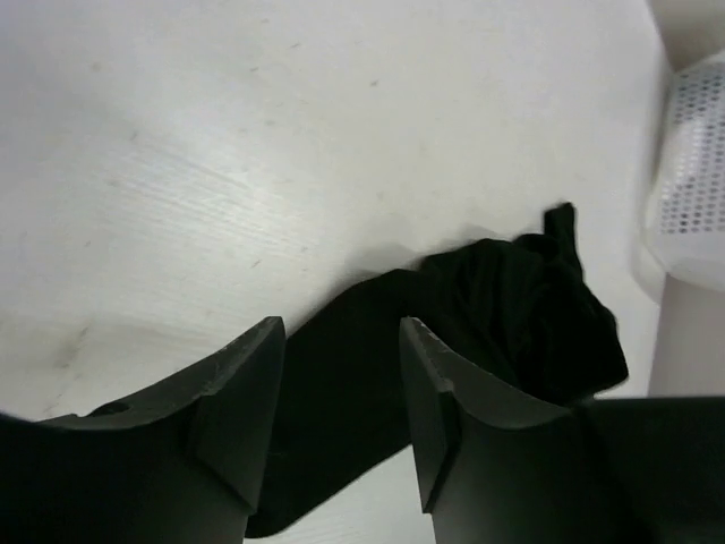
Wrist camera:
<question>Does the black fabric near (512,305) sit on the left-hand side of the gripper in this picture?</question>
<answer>No</answer>
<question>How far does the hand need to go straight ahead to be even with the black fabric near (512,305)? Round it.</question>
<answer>About 12 cm, forward only.</answer>
